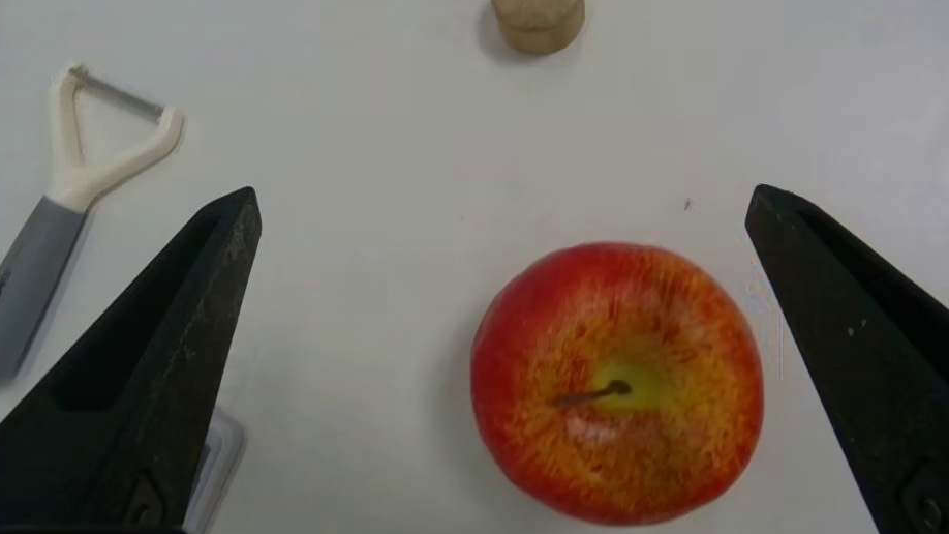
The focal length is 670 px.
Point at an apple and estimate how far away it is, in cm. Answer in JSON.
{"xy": [615, 360], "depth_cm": 16.4}
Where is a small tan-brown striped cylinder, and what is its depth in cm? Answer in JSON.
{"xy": [538, 1], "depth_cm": 22.9}
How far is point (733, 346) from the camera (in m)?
0.163
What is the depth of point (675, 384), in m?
0.161
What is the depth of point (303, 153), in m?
0.268
